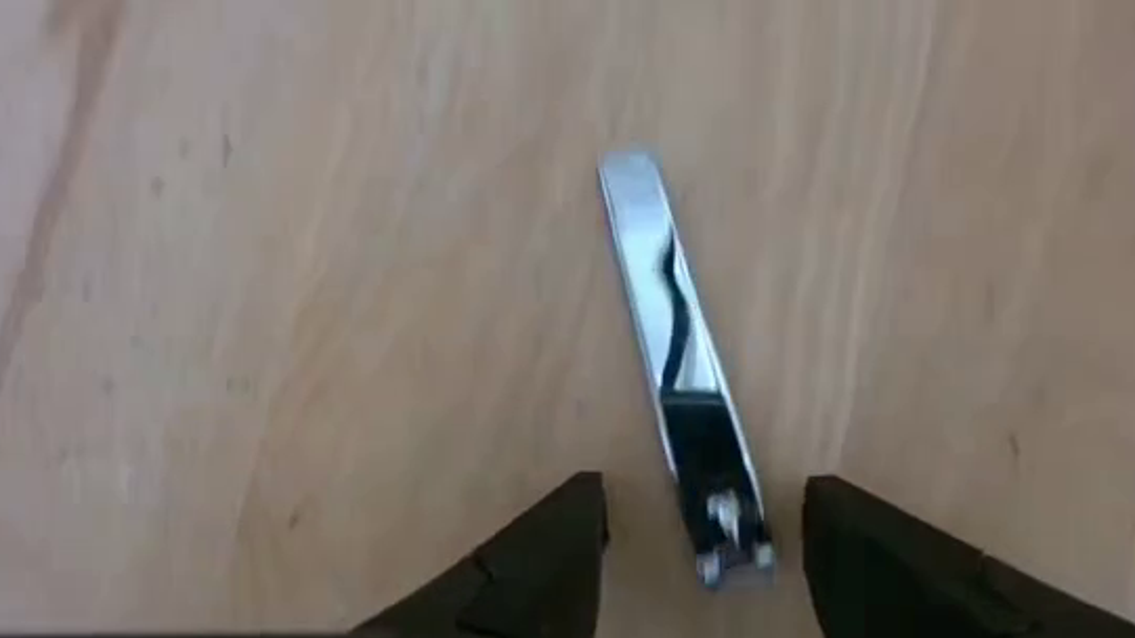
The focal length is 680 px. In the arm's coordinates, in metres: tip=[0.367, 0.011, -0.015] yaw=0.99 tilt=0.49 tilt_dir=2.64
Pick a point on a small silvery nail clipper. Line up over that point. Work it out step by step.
Small silvery nail clipper: at (678, 359)
Where the gripper would land: (698, 495)
Offset right in the image ≈ -0.003 m
Offset up in the image ≈ 0.019 m
Image right, in the arm's axes = (cos(yaw), sin(yaw)) = (cos(0.99), sin(0.99)) = (0.549, 0.836)
Image up, in the arm's axes = (-sin(yaw), cos(yaw)) = (-0.836, 0.549)
Move = offset right × image right + offset up × image up = -0.003 × (0.549, 0.836) + 0.019 × (-0.836, 0.549) = (-0.018, 0.008) m
New position = tip + move = (0.367, 0.011) + (-0.018, 0.008) = (0.349, 0.019) m
Length of the move = √((-0.018)² + 0.008²) = 0.01970 m
Already lined up (within 0.02 m)? 0.01970 < 0.02, so yes
